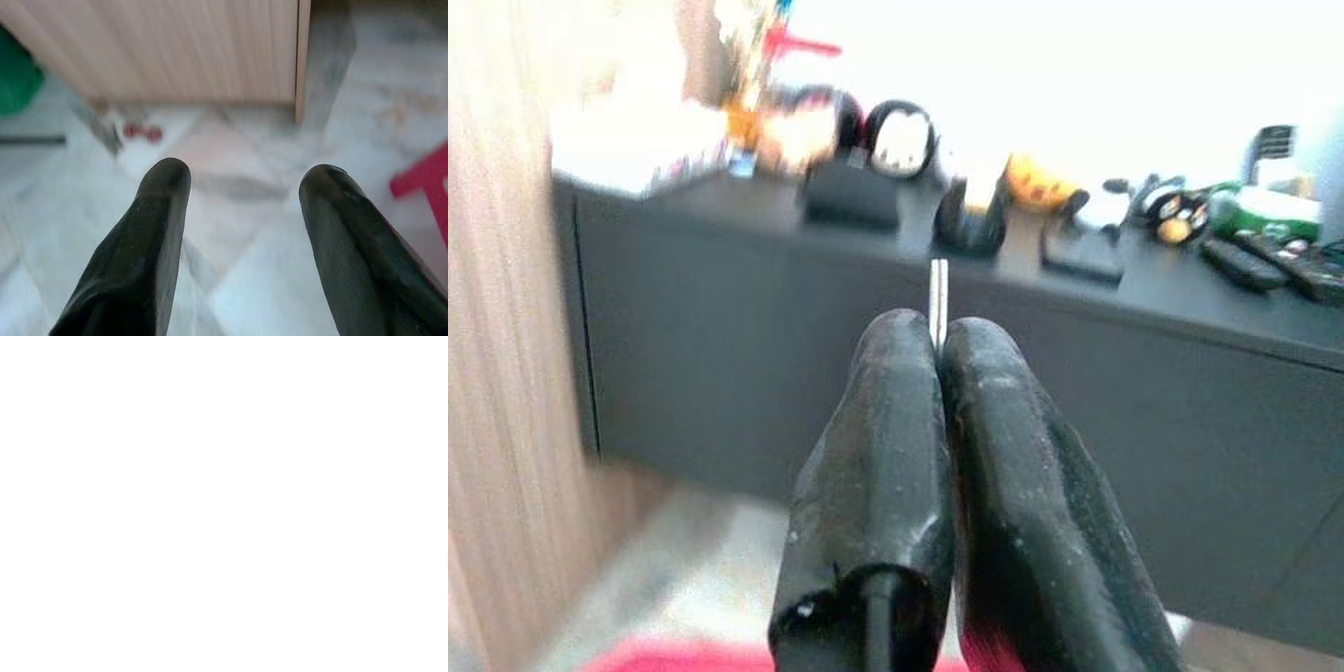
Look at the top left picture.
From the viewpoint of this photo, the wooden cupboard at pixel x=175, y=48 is 21.7 inches away.
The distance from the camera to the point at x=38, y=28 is 22.3 inches.
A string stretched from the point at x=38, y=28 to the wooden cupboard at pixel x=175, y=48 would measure 11.0 inches.
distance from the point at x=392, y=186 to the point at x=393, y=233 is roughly 24.2 inches
